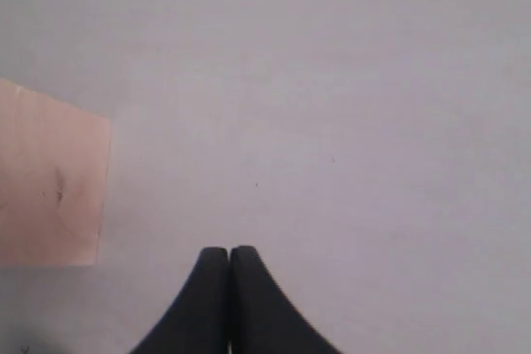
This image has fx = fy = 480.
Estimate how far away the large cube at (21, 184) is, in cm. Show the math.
Physical size ≈ 8.2 cm
Edge pixels: (20, 87), (23, 265)
Apparent size = sqrt((23 - 20)^2 + (265 - 87)^2) = 178 px
Depth = focal length * physical size / apparent size = 480 * 8.2 / 178 = 22.1 cm
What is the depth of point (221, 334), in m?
0.08
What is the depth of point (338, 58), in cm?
21.4
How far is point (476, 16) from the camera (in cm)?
19.0
